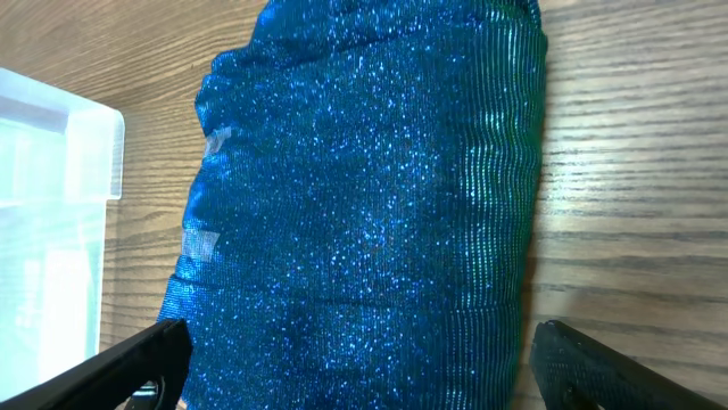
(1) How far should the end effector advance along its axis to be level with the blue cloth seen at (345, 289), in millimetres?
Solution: The blue cloth seen at (345, 289) is 28 mm ahead.
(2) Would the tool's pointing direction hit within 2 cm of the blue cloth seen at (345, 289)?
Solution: Yes
